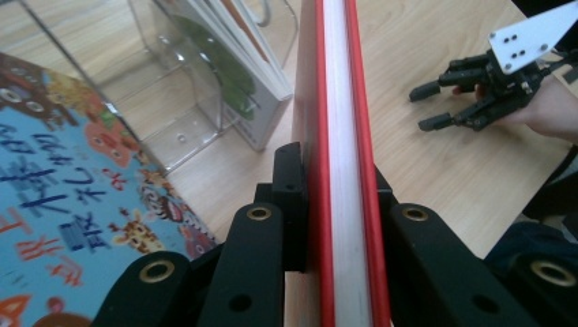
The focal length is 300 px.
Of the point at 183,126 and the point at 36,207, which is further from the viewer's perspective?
the point at 183,126

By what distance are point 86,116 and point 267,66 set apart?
175 mm

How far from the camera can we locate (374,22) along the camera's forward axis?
455 millimetres

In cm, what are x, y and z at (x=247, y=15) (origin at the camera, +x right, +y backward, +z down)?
(-3.5, -25.1, -12.6)

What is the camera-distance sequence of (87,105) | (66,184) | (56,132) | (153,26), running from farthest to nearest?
(153,26) > (87,105) > (56,132) > (66,184)

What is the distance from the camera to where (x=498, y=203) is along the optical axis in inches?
16.52

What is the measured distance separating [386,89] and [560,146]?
315 millimetres

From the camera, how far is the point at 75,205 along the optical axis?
0.182 m

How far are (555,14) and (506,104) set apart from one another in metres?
0.097

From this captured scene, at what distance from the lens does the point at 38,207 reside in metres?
0.158

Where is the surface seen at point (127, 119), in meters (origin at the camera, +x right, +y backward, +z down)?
(-0.184, -0.335, -0.051)

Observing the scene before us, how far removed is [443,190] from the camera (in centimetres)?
40.5

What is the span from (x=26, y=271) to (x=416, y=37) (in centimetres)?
52.6

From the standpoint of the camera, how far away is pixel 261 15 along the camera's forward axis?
27.8cm

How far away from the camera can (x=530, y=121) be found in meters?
0.378

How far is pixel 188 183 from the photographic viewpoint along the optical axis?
332 millimetres

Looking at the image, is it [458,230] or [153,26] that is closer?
[153,26]

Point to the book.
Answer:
(338, 136)
